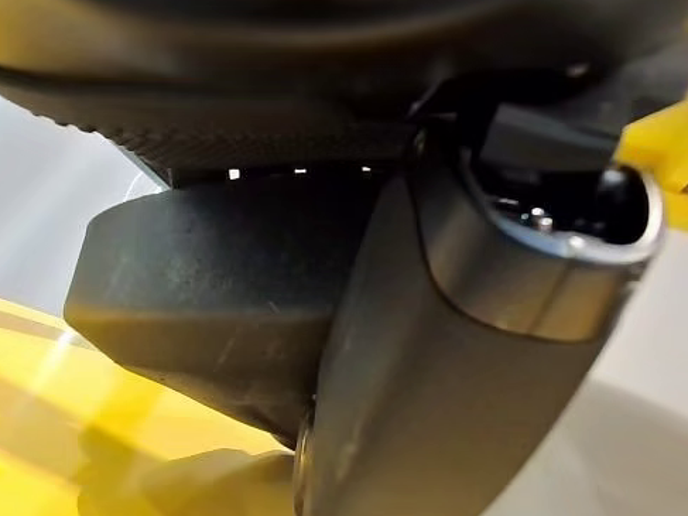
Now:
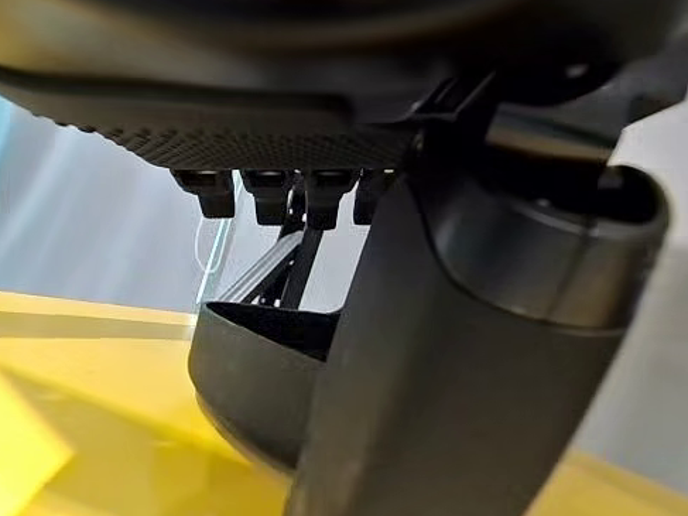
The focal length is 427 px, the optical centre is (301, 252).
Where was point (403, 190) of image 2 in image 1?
on the gripper
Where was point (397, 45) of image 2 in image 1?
on the gripper
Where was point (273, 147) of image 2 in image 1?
on the gripper
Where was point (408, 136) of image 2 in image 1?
on the gripper
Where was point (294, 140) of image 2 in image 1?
on the gripper
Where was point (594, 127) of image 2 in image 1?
on the gripper
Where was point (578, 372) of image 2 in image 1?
on the gripper
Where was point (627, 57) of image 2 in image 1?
on the gripper
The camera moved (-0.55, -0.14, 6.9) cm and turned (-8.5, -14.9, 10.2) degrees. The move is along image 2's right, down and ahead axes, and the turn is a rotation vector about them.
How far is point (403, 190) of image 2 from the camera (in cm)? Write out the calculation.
Match in image 1: it moves with the camera, so can't triangulate
Depth ≈ 5.9 cm
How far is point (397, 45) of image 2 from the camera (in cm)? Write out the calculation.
Match in image 1: it moves with the camera, so can't triangulate
Depth ≈ 4.5 cm
